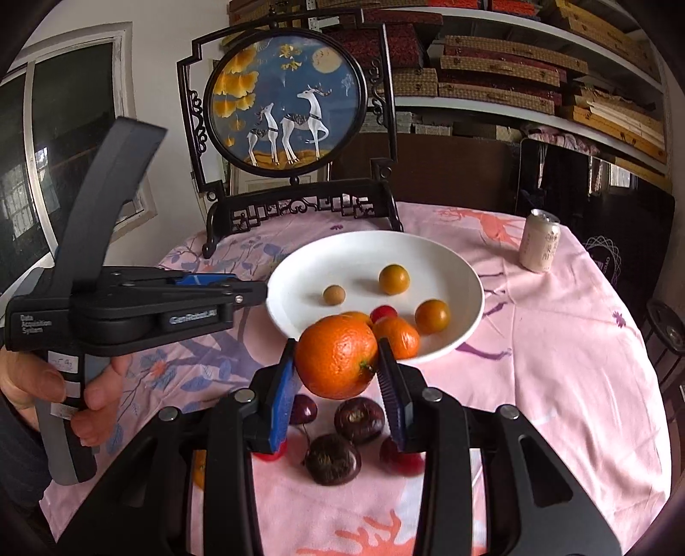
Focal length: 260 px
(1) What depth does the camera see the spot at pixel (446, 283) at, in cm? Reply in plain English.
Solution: 32.3 cm, roughly.
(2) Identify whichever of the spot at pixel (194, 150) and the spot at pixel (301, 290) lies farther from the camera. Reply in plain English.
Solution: The spot at pixel (194, 150) lies farther out.
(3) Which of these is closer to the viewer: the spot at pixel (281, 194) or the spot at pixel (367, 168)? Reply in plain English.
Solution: Should be the spot at pixel (281, 194).
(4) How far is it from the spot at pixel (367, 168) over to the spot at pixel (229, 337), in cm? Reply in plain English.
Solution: Looks like 106.9 cm.
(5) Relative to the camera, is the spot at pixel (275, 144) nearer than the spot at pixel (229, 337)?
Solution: no
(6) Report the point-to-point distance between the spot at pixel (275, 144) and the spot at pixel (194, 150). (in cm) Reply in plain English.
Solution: 17.1 cm or so.
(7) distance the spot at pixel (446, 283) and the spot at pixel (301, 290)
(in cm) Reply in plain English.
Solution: That's roughly 18.9 cm.
